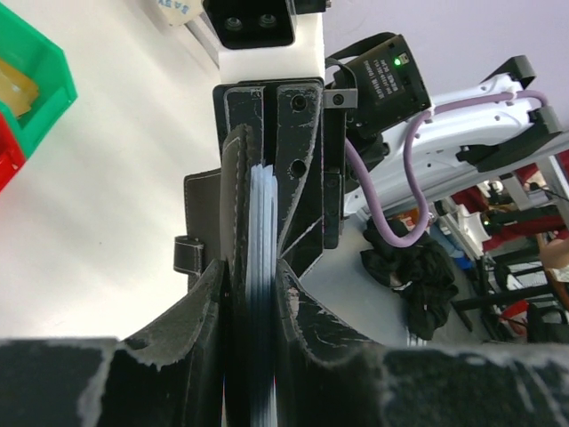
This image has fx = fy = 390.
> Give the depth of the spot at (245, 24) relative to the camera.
19.4 cm
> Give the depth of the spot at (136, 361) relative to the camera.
3.5 cm
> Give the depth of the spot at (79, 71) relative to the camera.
51.9 cm
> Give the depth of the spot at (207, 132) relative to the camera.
67.5 cm
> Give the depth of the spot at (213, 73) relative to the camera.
75.1 cm
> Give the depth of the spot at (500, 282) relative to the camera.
431.4 cm
